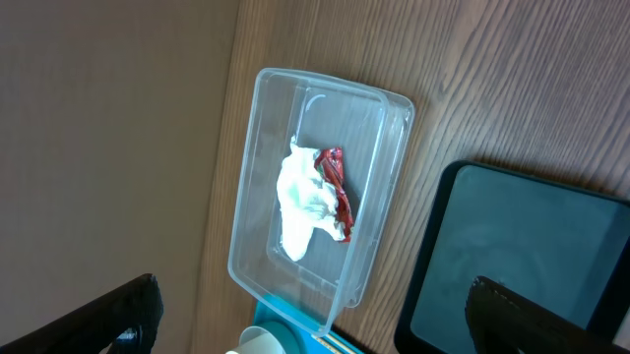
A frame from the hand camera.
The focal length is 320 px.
Operator: distance left right from fingers to the red wrapper seen at (329,162)?
Robot: right 0.9 inches
Operator: If the end effector travels 20 inches straight along where it's pointed, does it stop short of the red wrapper seen at (329,162)?
Robot: no
